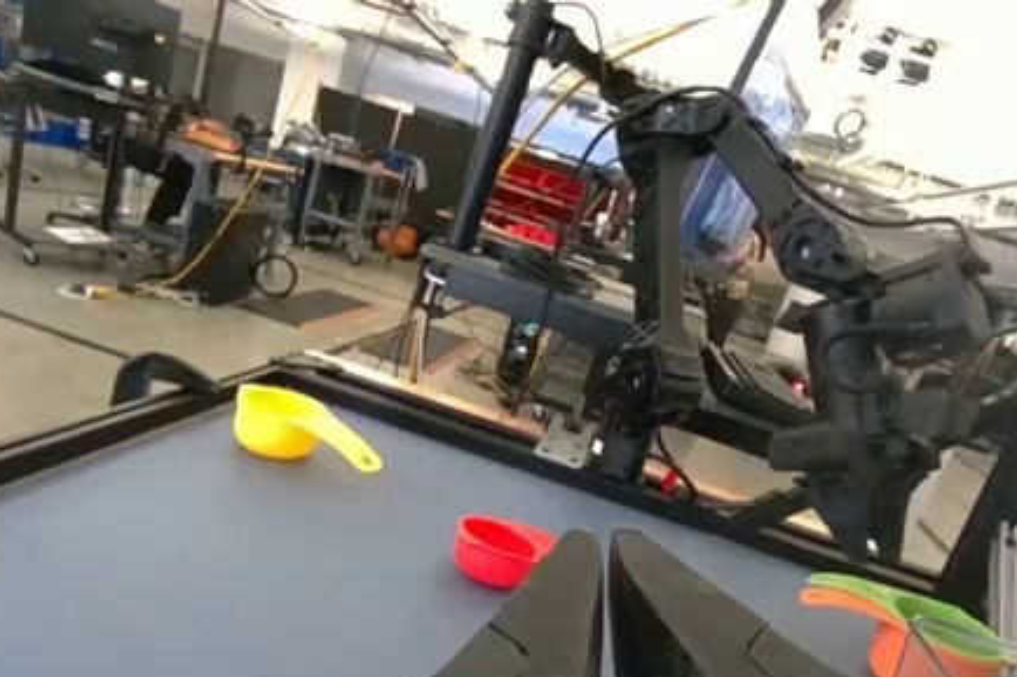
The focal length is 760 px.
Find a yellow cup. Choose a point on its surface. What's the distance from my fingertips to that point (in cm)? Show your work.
Where the fingertips would meet: at (606, 562), depth ≈ 11.0 cm
Yellow cup: at (287, 422), depth ≈ 60.8 cm
Ahead = object depth - fingertip depth = 60.8 - 11.0 = 49.8 cm
Right of the fingertips ≈ -21.0 cm
Down from the fingertips ≈ -2.4 cm
Total distance = √(ahead² + right² + down²) = √(49.8² + (-21.0)² + (-2.4)²) = 54.1 cm
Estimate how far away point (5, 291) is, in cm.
364.2
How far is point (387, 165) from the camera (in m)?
5.192
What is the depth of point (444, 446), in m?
0.768
